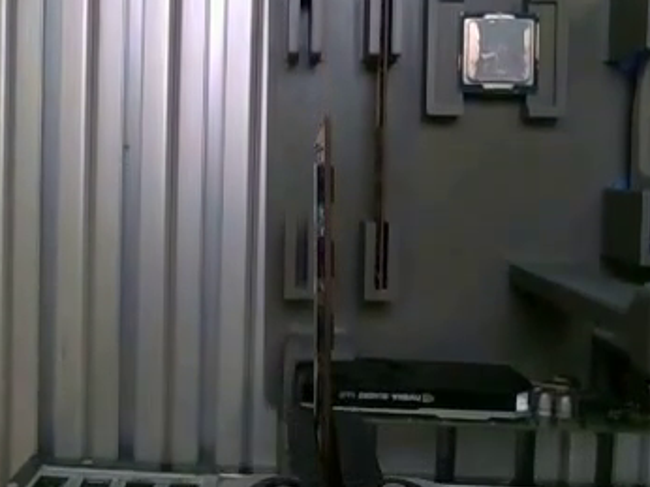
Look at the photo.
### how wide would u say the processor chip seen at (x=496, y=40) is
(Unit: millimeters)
about 34 millimeters

